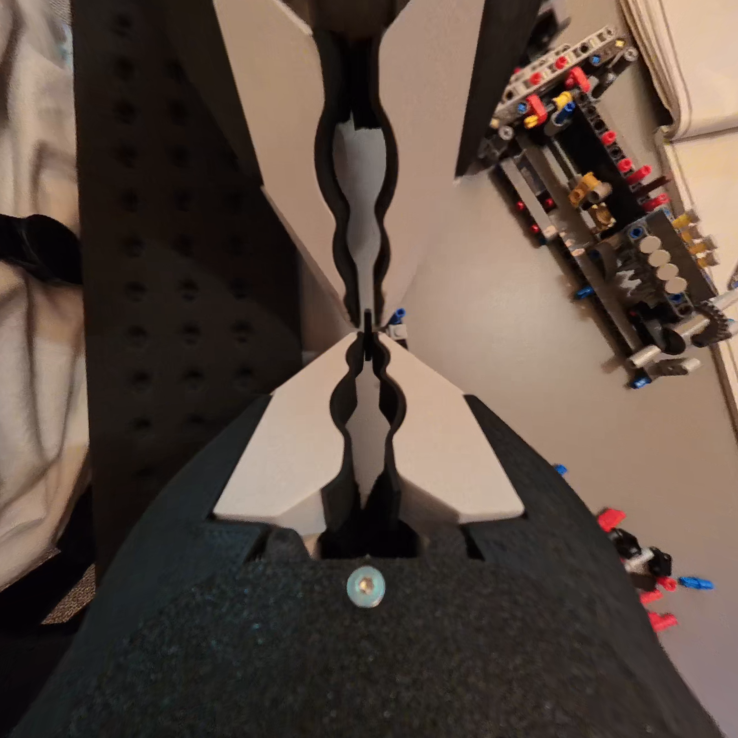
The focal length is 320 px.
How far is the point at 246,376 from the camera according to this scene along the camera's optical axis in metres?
0.15

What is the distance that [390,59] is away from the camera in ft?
0.26

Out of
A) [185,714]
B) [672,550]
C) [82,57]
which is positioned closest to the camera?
[185,714]

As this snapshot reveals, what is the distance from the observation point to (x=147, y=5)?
15.4 centimetres

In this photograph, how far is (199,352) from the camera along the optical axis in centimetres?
15.2

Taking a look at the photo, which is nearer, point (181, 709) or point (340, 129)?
point (181, 709)

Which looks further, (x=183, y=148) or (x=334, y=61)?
(x=183, y=148)

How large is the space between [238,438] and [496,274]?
0.557 ft

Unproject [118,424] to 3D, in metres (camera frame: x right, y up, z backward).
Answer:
(-0.117, -0.026, -0.148)

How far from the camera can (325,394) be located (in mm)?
96

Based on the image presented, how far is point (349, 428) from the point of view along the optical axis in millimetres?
178

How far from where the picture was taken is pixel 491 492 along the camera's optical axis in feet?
0.22

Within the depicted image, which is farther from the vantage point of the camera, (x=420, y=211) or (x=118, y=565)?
(x=420, y=211)

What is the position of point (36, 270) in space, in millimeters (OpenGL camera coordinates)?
(-147, 43, -141)

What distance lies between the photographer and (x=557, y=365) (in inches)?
7.46

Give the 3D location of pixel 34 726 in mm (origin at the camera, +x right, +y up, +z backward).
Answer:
(-42, -45, -41)

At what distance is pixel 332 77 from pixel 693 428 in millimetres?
265

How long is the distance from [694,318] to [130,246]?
29.5 centimetres

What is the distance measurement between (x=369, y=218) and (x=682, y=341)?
0.19 metres

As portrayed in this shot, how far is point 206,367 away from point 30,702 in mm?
210

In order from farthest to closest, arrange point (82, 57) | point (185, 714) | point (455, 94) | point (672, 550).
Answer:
point (672, 550), point (82, 57), point (455, 94), point (185, 714)

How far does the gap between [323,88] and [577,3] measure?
23.7 centimetres

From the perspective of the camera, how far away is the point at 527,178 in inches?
7.27
